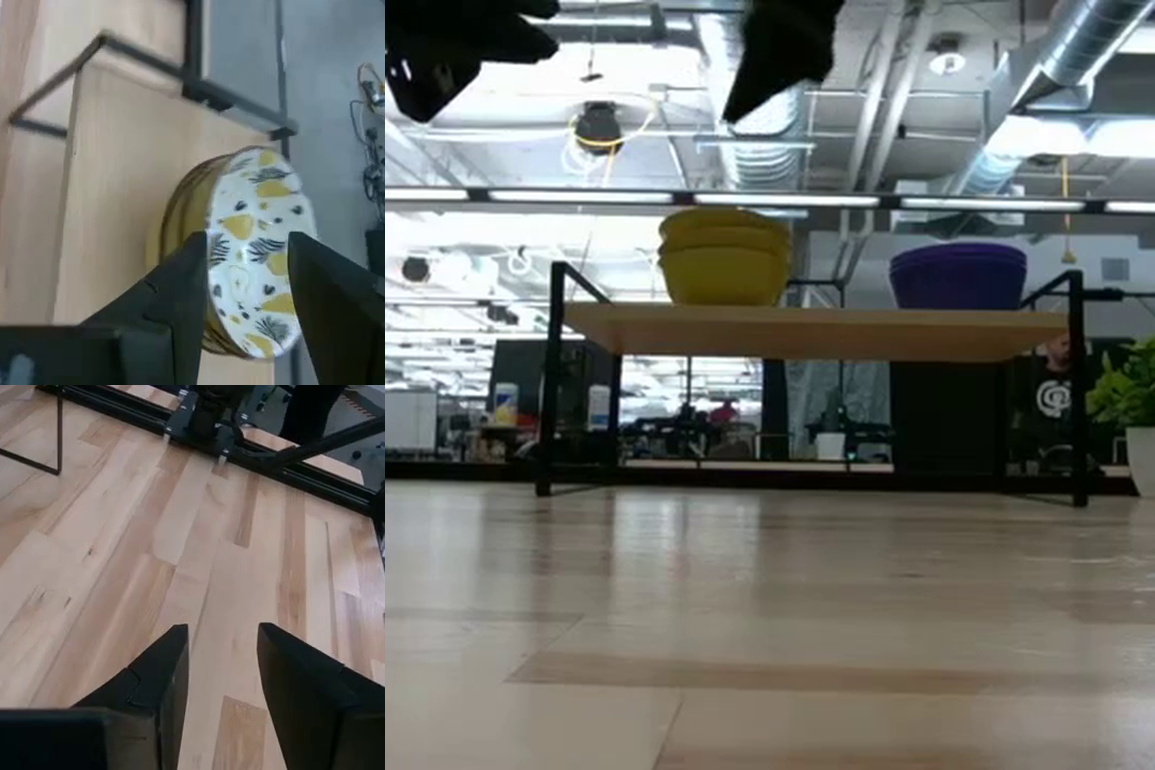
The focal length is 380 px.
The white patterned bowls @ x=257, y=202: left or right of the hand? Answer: right
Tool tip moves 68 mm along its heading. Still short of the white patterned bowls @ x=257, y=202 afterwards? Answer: Yep.
